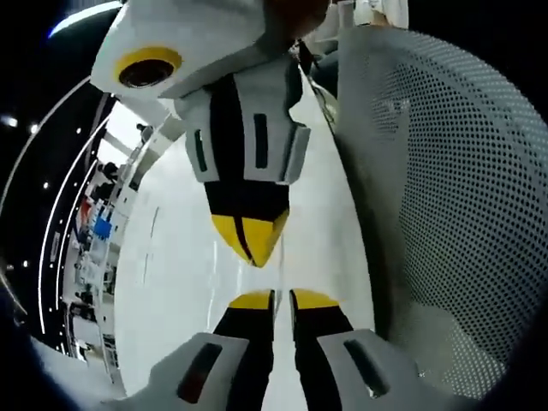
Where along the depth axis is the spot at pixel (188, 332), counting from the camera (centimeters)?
20.1 centimeters
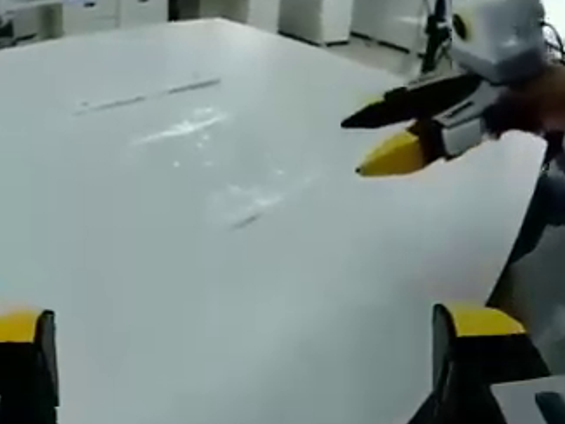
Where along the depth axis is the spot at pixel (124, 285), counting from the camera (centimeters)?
28.4 centimeters
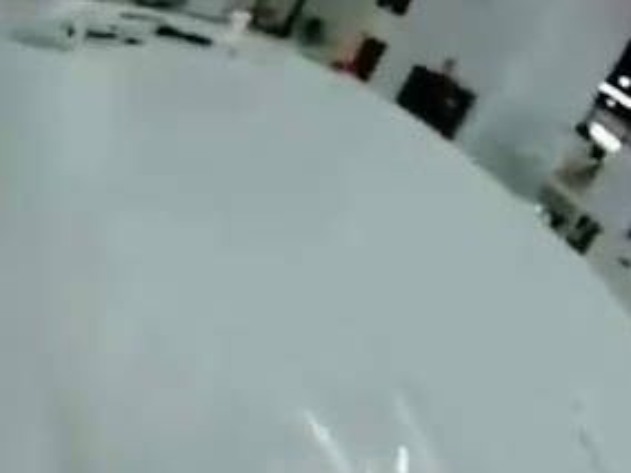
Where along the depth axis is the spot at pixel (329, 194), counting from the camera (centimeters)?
44.7 centimeters
